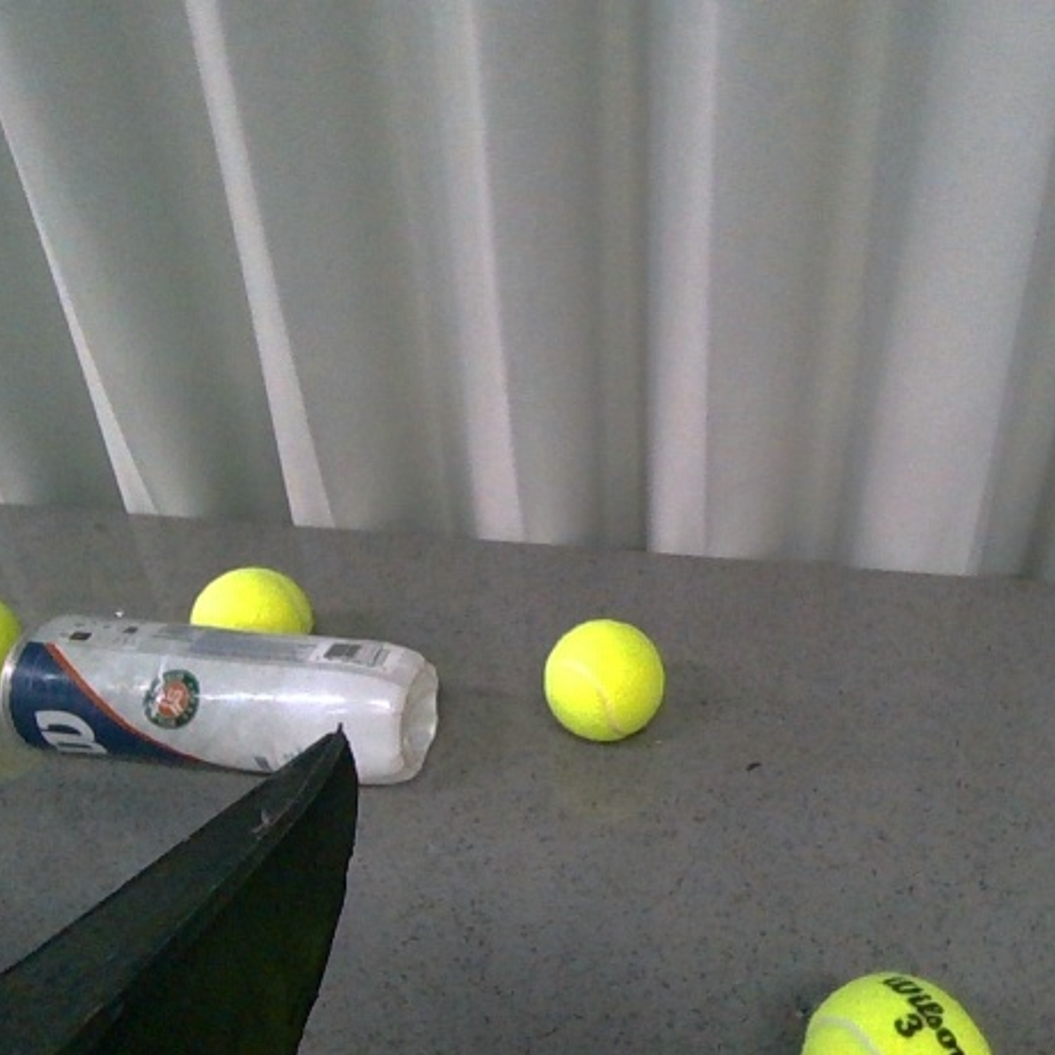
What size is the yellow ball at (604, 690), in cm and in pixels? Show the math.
Physical size ≈ 6.7 cm
Opposite edges: (604, 620), (604, 739)
Size in pixels = 739 - 620 = 119 px
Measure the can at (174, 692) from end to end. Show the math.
Physical size ≈ 23.0 cm
Opposite edges: (2, 675), (437, 719)
Size in pixels = √((437 - 2)² + (719 - 675)²) = 437 px
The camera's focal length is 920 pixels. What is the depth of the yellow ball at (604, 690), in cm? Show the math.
Distance = focal length × physical size / size in pixels = 920 × 6.7 / 119 = 51.8 cm
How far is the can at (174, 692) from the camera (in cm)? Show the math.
Distance = focal length × physical size / size in pixels = 920 × 23.0 / 437 = 48.4 cm
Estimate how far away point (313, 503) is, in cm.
74.4
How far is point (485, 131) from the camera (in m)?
0.565
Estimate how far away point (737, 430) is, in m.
0.667
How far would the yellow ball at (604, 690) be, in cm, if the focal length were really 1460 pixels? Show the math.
Distance = focal length × physical size / size in pixels = 1460 × 6.7 / 119 = 82.2 cm
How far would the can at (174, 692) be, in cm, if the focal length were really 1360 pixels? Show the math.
Distance = focal length × physical size / size in pixels = 1360 × 23.0 / 437 = 71.6 cm
